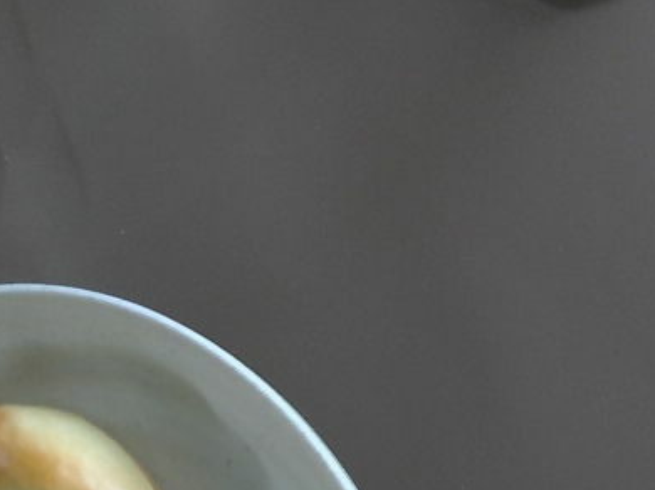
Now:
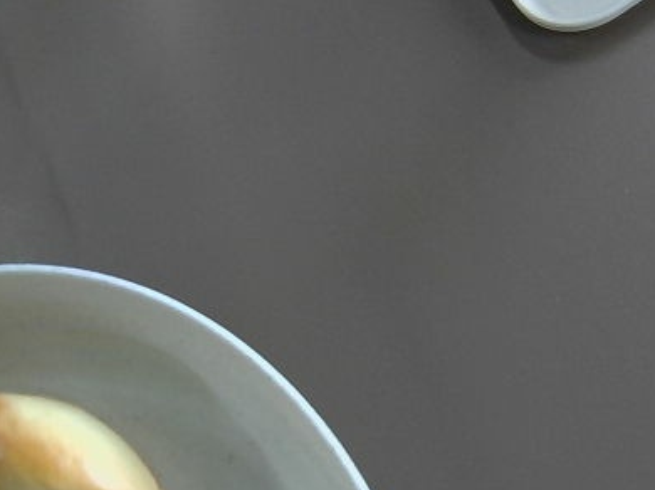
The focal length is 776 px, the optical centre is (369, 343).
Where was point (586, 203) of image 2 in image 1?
[591, 153]
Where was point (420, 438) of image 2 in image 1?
[421, 388]
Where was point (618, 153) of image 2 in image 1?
[625, 102]
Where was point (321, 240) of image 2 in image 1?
[326, 191]
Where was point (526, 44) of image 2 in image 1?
out of view
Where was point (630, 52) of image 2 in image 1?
out of view
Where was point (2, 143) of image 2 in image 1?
[14, 95]
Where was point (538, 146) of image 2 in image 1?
[543, 95]
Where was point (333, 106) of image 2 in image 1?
[339, 55]
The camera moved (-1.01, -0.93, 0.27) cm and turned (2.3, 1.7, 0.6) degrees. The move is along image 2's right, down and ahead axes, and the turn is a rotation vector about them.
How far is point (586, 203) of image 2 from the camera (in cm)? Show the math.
In image 1: (591, 153)
Lens distortion: small
With the camera's turn undone = (591, 153) rotated by (-2.3, -1.7, -0.6) degrees = (563, 185)
Disparity in x = 563 - 586 = -23 px
Pixels from centre = 563 - 369 = 194 px
Depth = (focal length · move right - pixels from centre · move ahead) / disparity = (776 · (-1.01) - 194 · 0.27) / (-23) = (-783.76 - 52.38) / (-23) = -836.14 / (-23) = 36.4 cm
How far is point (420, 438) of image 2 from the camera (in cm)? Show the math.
In image 1: (421, 388)
Lens distortion: small
With the camera's turn undone = (421, 388) rotated by (-2.3, -1.7, -0.6) degrees = (399, 419)
Disparity in x = 399 - 420 = -21 px
Pixels from centre = 399 - 369 = 30 px
Depth = (focal length · move right - pixels from centre · move ahead) / disparity = (776 · (-1.01) - 30 · 0.27) / (-21) = (-783.76 - 8.1) / (-21) = -791.86 / (-21) = 37.7 cm
